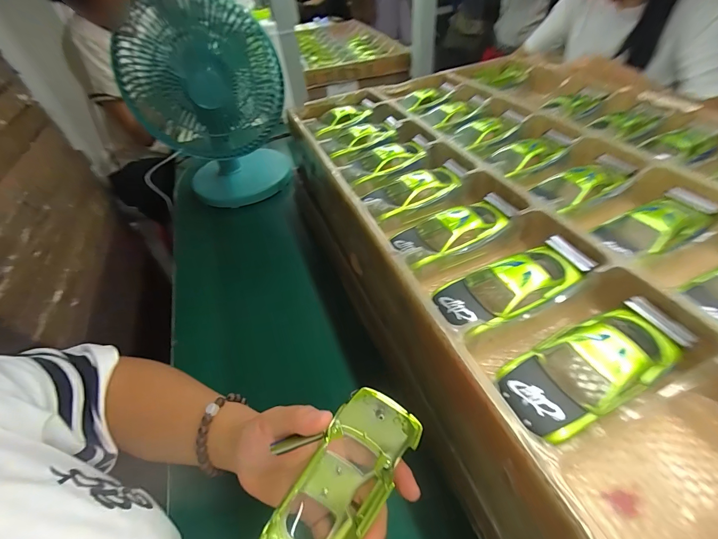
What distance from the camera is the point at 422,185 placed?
360 mm

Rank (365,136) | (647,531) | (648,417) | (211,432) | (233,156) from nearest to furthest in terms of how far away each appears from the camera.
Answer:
(647,531) → (648,417) → (211,432) → (365,136) → (233,156)

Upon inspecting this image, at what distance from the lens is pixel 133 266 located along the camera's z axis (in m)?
1.000

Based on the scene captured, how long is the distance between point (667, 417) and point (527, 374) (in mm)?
90

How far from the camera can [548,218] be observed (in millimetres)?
289

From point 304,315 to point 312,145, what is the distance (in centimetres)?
53.6

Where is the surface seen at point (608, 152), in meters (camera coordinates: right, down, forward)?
(0.282, -0.133, 0.370)

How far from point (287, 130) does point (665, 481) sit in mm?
879

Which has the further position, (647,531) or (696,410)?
(696,410)

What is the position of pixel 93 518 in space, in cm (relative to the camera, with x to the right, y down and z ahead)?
(-16.2, 15.2, 19.9)

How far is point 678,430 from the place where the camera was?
0.202 m

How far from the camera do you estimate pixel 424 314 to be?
0.756 feet

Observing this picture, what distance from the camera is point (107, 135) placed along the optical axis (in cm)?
110.2

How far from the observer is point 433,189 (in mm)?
362

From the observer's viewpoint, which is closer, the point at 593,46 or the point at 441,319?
the point at 441,319

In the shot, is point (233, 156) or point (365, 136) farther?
point (233, 156)

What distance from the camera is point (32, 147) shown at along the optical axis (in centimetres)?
77.9

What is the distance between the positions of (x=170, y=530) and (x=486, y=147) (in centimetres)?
51.9

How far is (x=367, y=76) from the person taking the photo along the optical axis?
0.970 meters

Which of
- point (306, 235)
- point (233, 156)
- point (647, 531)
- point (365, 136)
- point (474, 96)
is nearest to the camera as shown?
point (647, 531)

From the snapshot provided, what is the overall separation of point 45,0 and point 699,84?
182.4 centimetres

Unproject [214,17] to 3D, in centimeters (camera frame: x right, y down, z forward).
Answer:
(-21.1, -36.7, 47.6)

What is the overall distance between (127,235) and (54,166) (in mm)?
271
